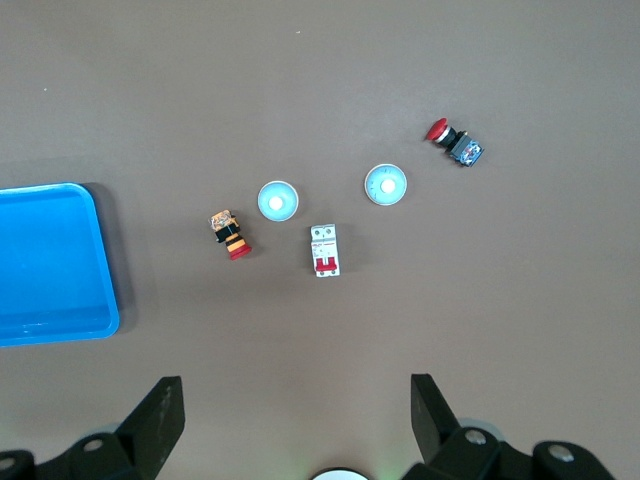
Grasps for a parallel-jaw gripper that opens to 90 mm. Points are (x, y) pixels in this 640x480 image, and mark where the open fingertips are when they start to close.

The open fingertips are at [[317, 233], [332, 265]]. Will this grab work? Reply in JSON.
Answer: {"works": false, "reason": "too_narrow"}

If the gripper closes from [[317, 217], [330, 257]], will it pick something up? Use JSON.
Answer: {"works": false, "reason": "finger_hits_object"}

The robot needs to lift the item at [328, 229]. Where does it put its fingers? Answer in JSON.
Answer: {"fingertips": [[307, 251], [343, 247]]}

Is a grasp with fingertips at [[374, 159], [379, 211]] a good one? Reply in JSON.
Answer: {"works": true}

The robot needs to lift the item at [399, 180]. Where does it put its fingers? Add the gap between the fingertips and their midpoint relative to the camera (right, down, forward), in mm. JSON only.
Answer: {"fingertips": [[372, 208], [397, 159]], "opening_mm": 82, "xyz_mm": [96, -88, 596]}

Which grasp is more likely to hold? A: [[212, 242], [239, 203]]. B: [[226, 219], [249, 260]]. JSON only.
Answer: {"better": "A", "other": "finger_hits_object"}

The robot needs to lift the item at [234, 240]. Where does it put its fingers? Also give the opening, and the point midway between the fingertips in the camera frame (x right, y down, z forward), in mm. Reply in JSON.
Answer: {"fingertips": [[212, 246], [255, 224]], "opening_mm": 81, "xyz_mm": [-144, -10, 627]}

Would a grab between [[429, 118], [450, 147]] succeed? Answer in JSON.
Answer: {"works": false, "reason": "finger_hits_object"}

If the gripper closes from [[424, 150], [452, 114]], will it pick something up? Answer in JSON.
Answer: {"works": true}

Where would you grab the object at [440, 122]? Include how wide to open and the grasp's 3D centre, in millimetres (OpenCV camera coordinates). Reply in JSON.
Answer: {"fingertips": [[440, 158], [466, 127]], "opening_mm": 58, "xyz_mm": [199, -149, 584]}

